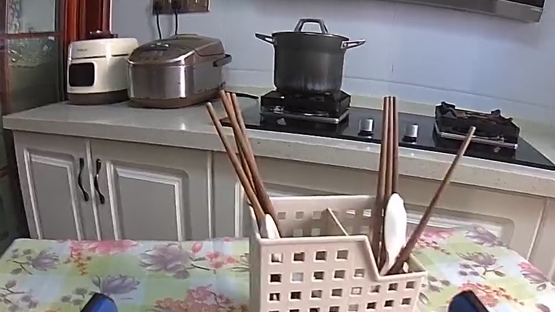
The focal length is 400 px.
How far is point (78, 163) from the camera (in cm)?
103.3
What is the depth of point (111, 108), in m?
1.154
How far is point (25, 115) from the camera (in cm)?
107.6
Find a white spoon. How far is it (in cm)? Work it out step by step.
Location: (395, 219)
Opposite edges: (393, 264), (397, 194)
Apparent size = √((397 - 393)² + (264 - 194)²) = 70 px
True size ≈ 6.4 cm
Depth = focal length · true size / apparent size = 400 · 6.4 / 70 = 36.6 cm
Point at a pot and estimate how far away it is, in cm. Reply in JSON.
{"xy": [308, 58], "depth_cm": 97.8}
